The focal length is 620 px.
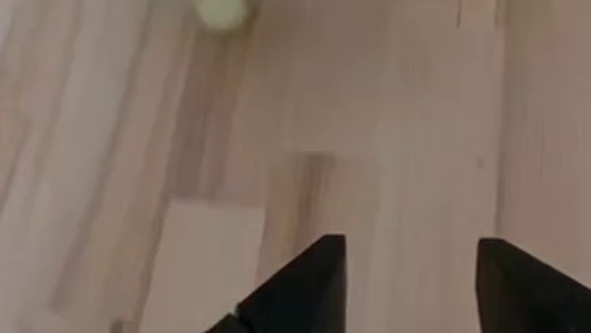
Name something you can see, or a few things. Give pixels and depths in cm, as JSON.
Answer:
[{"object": "table", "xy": [362, 102], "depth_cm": 26.7}]

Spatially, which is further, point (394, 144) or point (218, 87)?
point (218, 87)

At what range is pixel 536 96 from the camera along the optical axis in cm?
25.5

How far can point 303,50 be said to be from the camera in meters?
0.28

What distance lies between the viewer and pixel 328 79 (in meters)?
0.27

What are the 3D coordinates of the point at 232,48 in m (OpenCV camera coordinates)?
(-0.028, -0.053, 0.286)

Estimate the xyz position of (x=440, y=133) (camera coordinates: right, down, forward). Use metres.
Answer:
(0.062, -0.014, 0.257)

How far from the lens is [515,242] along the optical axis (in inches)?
9.36

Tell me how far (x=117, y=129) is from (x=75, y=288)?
69 millimetres

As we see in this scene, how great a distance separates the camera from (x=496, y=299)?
0.09 meters

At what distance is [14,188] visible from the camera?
11.04 inches

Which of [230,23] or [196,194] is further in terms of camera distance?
[230,23]

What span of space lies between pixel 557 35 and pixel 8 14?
0.842 feet

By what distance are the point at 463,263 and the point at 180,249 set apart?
11.4 centimetres

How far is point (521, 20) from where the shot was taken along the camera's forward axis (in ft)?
0.88

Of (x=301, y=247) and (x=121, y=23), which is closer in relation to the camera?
(x=301, y=247)

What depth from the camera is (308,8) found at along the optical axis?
0.29 meters

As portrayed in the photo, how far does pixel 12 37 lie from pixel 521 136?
23.8 cm
